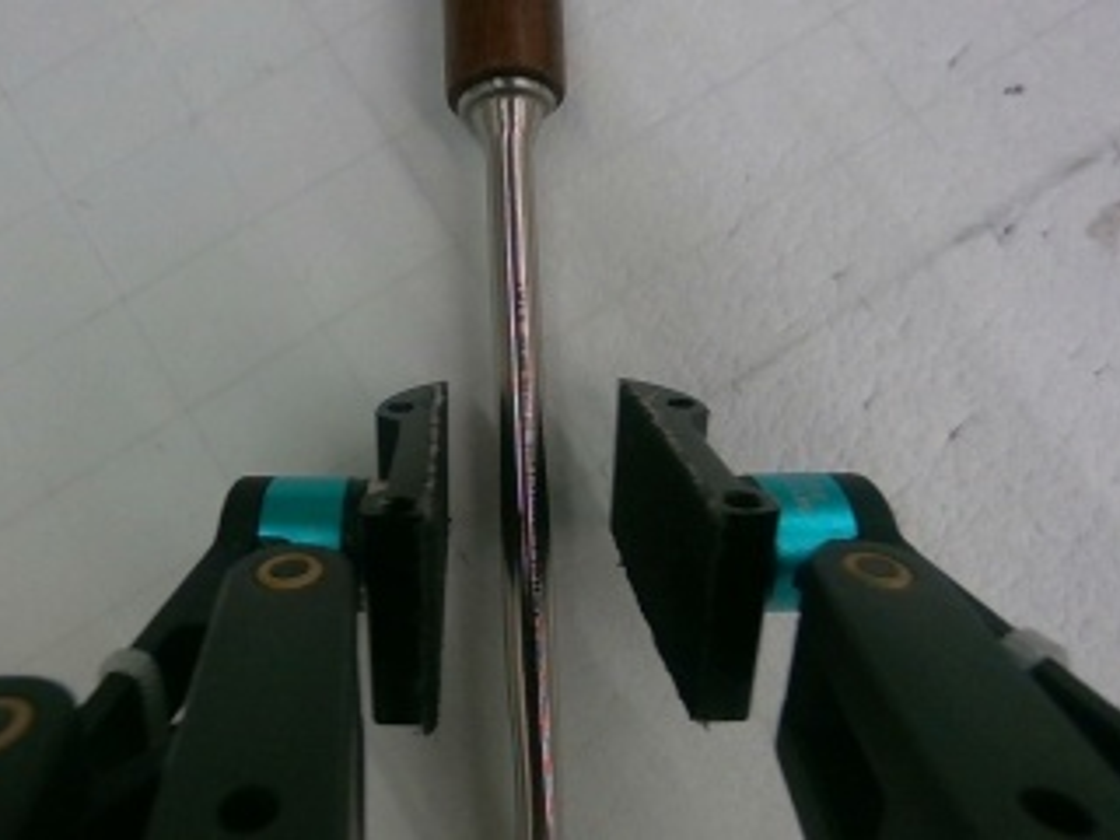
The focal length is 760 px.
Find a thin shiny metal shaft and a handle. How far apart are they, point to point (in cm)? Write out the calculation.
Thin shiny metal shaft: at (509, 106), depth ≈ 10.8 cm
Handle: at (484, 54), depth ≈ 10.6 cm
Offset in the image plane ≈ 0.7 cm
Depth offset = 10.8 - 10.6 = 0.2 cm
Total distance = √(offset in the image plane² + depth offset²) = √(0.7² + 0.2²) = 0.7 cm
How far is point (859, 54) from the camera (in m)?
0.119
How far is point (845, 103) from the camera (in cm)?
11.8
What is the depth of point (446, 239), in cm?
11.6
